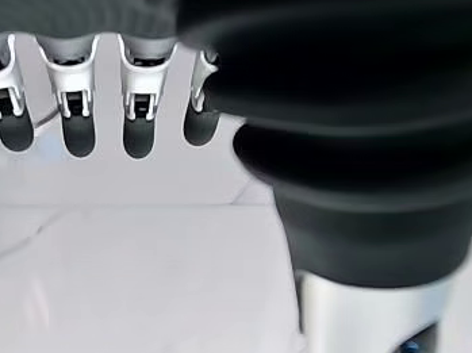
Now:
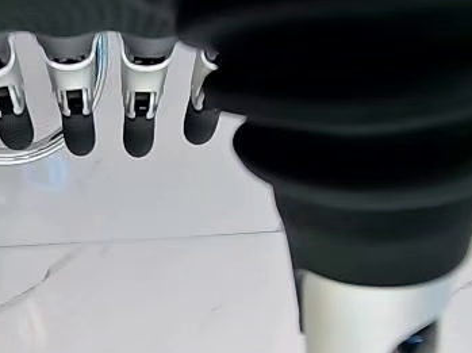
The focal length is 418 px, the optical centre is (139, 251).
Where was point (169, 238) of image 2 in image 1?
[140, 208]
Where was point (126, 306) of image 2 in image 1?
[103, 261]
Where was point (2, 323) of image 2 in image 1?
[2, 268]
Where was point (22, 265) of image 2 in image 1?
[19, 222]
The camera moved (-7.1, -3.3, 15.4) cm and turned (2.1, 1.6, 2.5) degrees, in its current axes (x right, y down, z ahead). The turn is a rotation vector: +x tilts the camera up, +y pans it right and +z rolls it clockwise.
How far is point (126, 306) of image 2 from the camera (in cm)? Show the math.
Match in image 1: (103, 261)
Lens distortion: small
With the camera's turn undone = (103, 261) rotated by (-2.1, -1.6, -2.5) degrees = (92, 278)
Shift in x = 92 - 126 = -34 px
Pixels from centre = 92 - 139 = -47 px
Depth = (focal length × move right - pixels from centre × move ahead) / shift = (418 × (-7.1) - (-47) × 15.4) / (-34) = (-2967.8 - (-723.8)) / (-34) = -2244 / (-34) = 66.0 cm
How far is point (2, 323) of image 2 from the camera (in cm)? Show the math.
Match in image 1: (2, 268)
Lens distortion: small
With the camera's turn undone = (2, 268) rotated by (-2.1, -1.6, -2.5) degrees = (-10, 290)
Shift in y = 290 - 323 = -33 px
Pixels from centre = 290 - 251 = 39 px
Depth = (focal length × move down - pixels from centre × move ahead) / shift = (418 × (-3.3) - 39 × 15.4) / (-33) = (-1379.4 - 600.6) / (-33) = -1980 / (-33) = 60.0 cm
